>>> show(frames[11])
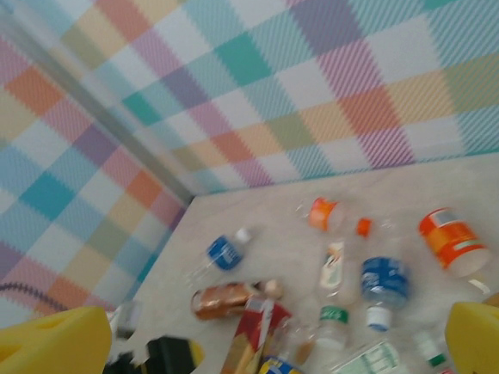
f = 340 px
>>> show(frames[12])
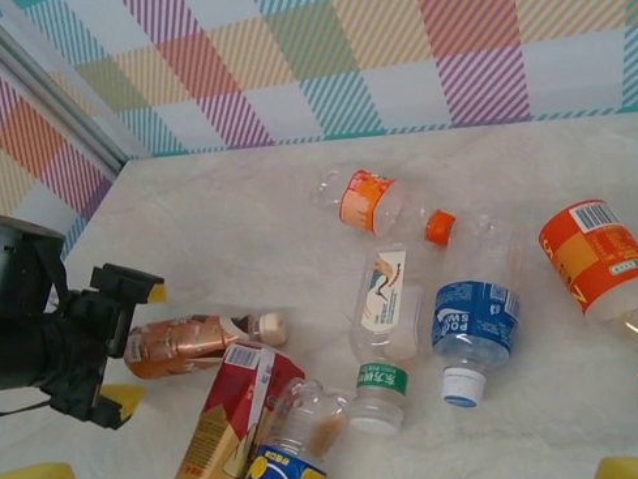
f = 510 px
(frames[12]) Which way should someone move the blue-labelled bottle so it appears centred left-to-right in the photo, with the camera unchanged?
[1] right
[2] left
[2]
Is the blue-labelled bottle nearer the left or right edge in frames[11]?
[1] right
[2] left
[1]
